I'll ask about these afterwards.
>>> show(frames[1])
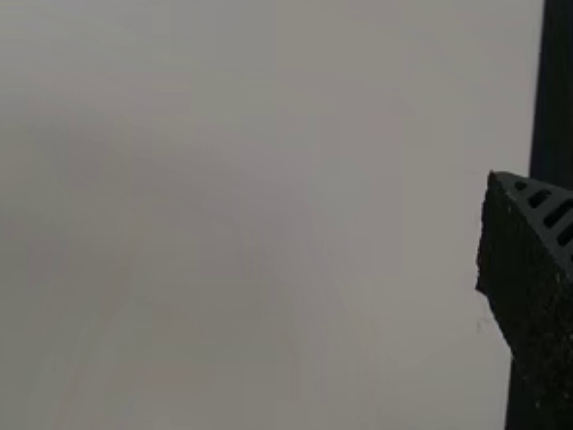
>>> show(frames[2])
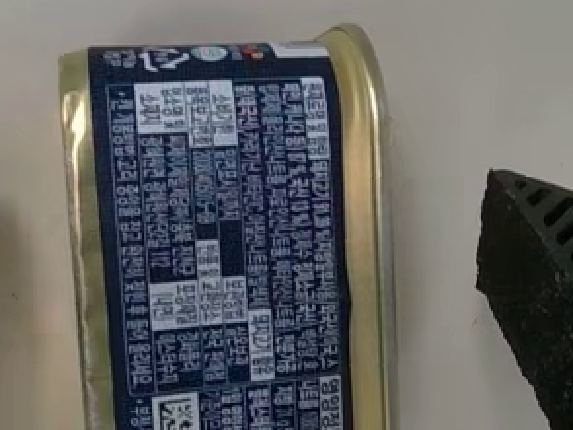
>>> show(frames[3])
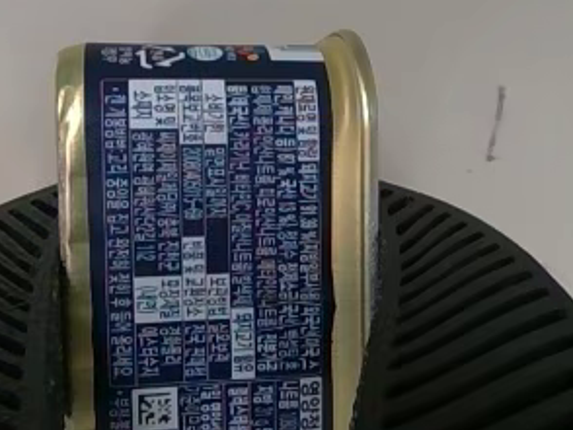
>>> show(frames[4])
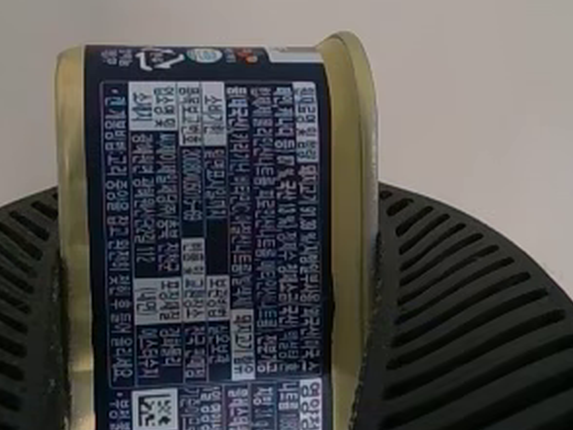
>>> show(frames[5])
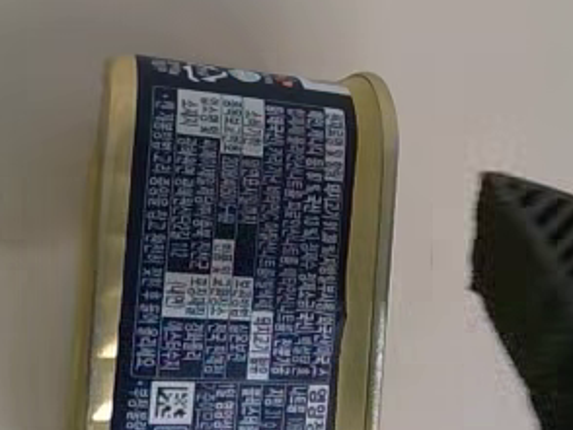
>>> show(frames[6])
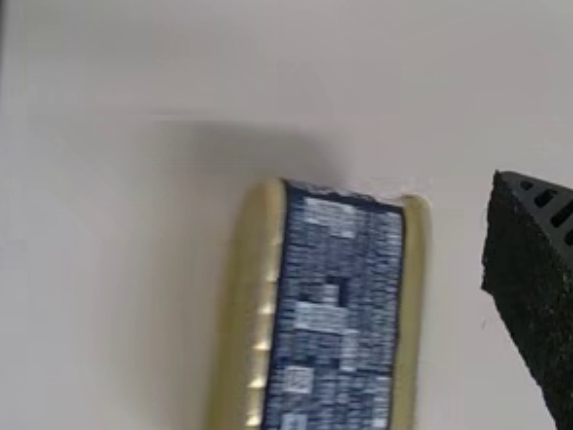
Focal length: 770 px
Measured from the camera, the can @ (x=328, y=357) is 9in away.
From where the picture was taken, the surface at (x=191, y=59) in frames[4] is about 4in away.
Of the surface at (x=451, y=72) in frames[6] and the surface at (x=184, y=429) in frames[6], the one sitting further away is the surface at (x=451, y=72) in frames[6].
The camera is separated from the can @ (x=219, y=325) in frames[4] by 4in.
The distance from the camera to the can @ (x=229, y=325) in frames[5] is 5in.
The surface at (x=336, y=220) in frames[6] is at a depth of 9in.
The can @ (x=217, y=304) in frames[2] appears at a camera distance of 5in.
